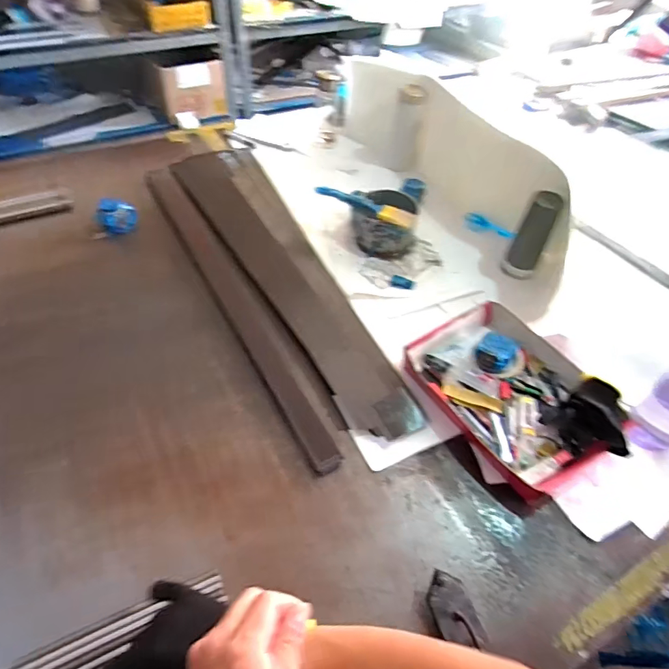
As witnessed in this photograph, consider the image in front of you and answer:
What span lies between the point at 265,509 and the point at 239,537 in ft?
0.164

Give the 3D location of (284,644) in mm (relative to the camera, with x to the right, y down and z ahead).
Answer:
(-36, 219, 322)

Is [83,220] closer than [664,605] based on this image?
Yes

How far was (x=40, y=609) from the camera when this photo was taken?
56.1cm

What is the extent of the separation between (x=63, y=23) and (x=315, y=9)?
3.365 ft

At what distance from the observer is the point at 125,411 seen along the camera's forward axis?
0.747m

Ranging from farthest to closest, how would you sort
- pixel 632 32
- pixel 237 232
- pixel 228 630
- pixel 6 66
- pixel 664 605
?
pixel 632 32, pixel 6 66, pixel 664 605, pixel 237 232, pixel 228 630

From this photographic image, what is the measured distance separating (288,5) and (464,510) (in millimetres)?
2090

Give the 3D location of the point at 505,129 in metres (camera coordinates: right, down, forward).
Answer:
(0.663, -0.794, 1.767)

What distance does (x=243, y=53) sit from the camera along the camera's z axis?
6.332 ft

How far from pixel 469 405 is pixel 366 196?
1.736ft

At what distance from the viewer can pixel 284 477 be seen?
2.221 ft

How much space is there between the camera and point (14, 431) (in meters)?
0.712

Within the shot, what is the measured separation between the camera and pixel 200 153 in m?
1.258

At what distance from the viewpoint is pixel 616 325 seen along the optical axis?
1277mm

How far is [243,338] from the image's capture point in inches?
33.33

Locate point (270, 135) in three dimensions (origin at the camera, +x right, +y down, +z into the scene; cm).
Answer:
(-18.9, -58.7, 134.9)

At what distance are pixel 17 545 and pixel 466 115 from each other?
3.963 ft

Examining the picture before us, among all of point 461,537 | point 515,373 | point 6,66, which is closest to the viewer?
point 461,537

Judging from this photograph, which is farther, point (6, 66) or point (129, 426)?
point (6, 66)

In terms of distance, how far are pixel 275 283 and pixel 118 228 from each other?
407 millimetres

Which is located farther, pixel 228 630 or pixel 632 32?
pixel 632 32

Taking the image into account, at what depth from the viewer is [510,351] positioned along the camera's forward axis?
0.787 meters
